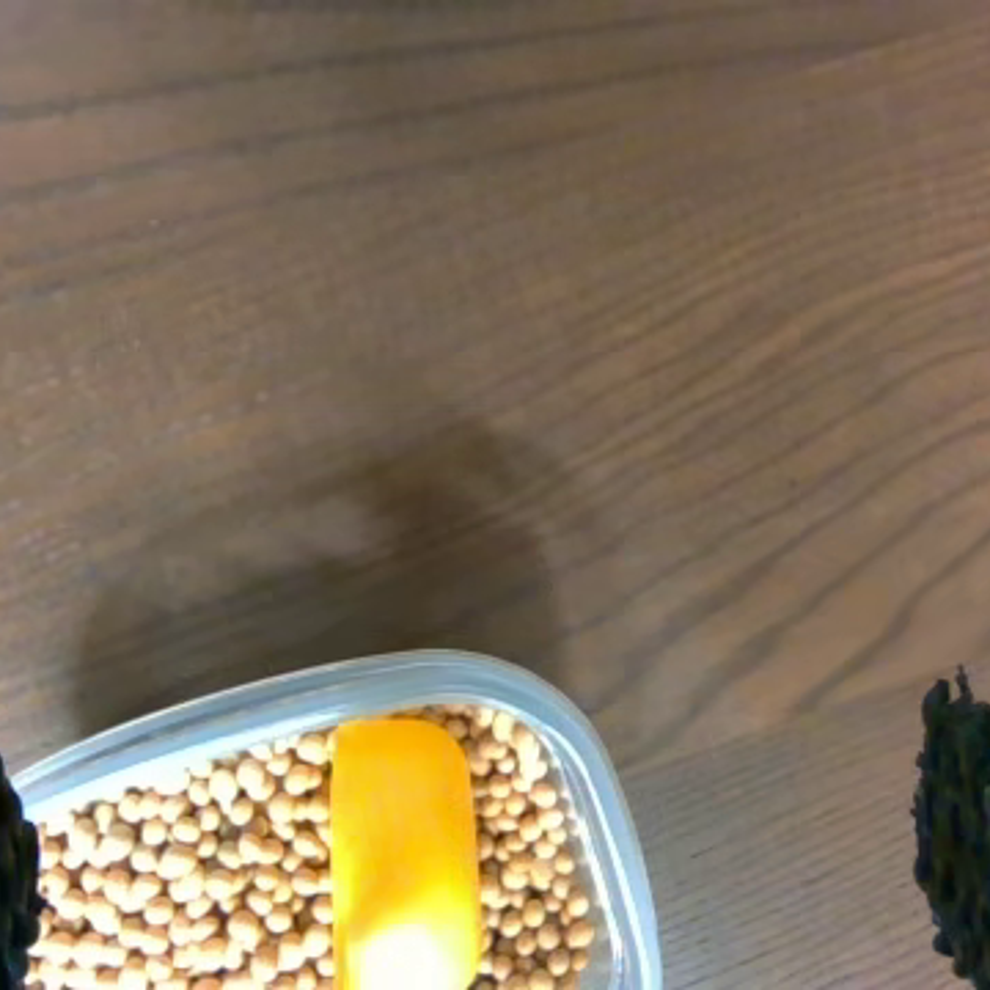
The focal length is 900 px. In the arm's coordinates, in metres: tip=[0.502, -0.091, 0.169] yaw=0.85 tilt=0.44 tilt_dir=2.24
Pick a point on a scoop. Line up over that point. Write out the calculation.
Scoop: pixel (408, 919)
Where the gripper would land: (399, 643)
Error right in the picture ≈ 0.000 m
Error up in the picture ≈ -0.050 m
Picture right, in the arm's axes = (cos(yaw), sin(yaw)) = (cos(0.85), sin(0.85)) = (0.660, 0.751)
Picture up, in the arm's axes = (-sin(yaw), cos(yaw)) = (-0.751, 0.660)
Move = error right · picture right + error up · picture up = 0.000 · (0.660, 0.751) + (-0.050) · (-0.751, 0.660) = (0.038, -0.033) m
Goal = tip + move = (0.502, -0.091) + (0.038, -0.033) = (0.540, -0.124) m
Distance to move = √(0.038² + (-0.033)²) = 0.050 m
Lined up already (within 0.02 m)? 0.050 ≥ 0.02, so no
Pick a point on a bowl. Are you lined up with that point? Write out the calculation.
Bowl: pixel (298, 702)
Where the gripper would land: (399, 643)
Error right in the picture ≈ -0.023 m
Error up in the picture ≈ -0.012 m
Picture right, in the arm's axes = (cos(yaw), sin(yaw)) = (cos(0.85), sin(0.85)) = (0.660, 0.751)
Picture up, in the arm's axes = (-sin(yaw), cos(yaw)) = (-0.751, 0.660)
Move = error right · picture right + error up · picture up = -0.023 · (0.660, 0.751) + (-0.012) · (-0.751, 0.660) = (-0.006, -0.025) m
Goal = tip + move = (0.502, -0.091) + (-0.006, -0.025) = (0.496, -0.116) m
Distance to move = √((-0.006)² + (-0.025)²) = 0.026 m
Lined up (within 0.02 m)? 0.026 ≥ 0.02, so no
